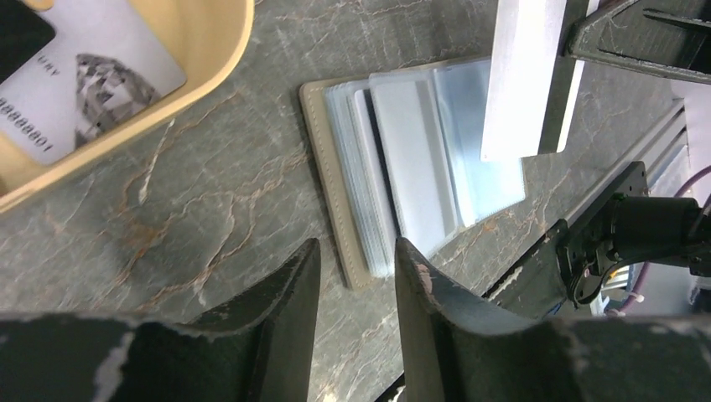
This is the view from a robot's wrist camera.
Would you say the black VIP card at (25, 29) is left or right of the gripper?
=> left
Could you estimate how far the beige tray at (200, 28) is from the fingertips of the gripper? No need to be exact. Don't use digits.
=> one hundred millimetres
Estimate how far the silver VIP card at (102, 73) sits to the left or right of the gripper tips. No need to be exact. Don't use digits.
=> left eighty-two millimetres
